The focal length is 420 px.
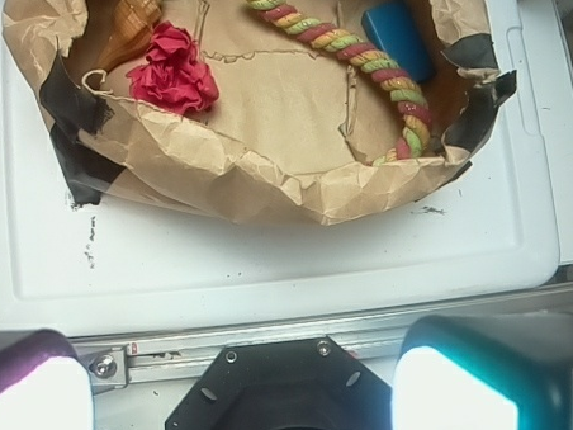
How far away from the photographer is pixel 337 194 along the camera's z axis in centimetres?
19.8

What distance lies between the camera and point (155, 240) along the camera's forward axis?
273mm

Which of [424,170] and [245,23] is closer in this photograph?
[424,170]

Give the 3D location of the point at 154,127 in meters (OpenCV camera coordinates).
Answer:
(-0.060, -0.040, 0.186)

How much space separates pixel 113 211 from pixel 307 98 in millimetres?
157

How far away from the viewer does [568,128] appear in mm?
316

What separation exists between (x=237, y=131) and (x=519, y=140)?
201mm

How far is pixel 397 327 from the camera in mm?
291

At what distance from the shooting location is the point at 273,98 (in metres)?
0.30

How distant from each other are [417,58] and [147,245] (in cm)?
22.4

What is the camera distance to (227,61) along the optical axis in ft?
0.98

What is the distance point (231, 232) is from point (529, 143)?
22.1cm

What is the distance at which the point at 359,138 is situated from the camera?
301 mm

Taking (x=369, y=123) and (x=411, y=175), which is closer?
(x=411, y=175)

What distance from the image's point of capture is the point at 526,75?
1.026ft

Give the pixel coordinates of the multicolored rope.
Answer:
(351,52)

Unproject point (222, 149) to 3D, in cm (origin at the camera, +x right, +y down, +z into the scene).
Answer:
(-2.9, -3.0, 18.8)

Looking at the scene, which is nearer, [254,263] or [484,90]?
[484,90]
